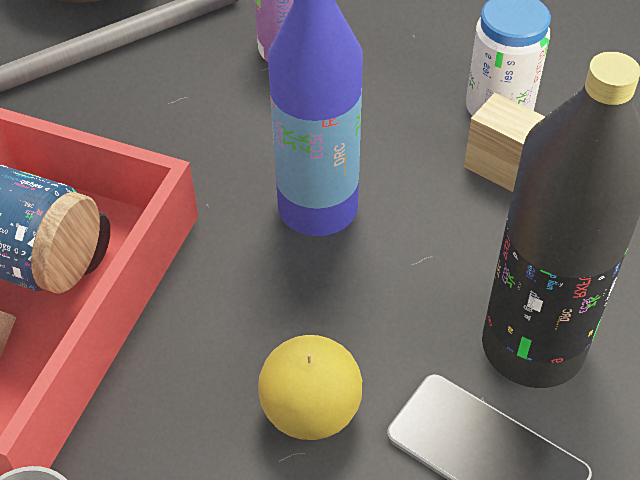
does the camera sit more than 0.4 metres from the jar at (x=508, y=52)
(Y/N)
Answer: Y.
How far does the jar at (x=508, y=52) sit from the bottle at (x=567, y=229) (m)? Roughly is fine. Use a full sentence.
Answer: The direct distance between the bottle at (x=567, y=229) and the jar at (x=508, y=52) works out to 0.31 metres.
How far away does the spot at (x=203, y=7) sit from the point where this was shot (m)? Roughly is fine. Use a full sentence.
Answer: In camera coordinates, the spot at (x=203, y=7) has a depth of 1.10 metres.
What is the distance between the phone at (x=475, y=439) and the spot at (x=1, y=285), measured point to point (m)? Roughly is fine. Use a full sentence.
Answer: The phone at (x=475, y=439) and the spot at (x=1, y=285) sit about 0.43 metres from each other.
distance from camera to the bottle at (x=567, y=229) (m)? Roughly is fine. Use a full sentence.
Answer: The camera is separated from the bottle at (x=567, y=229) by 0.67 metres.
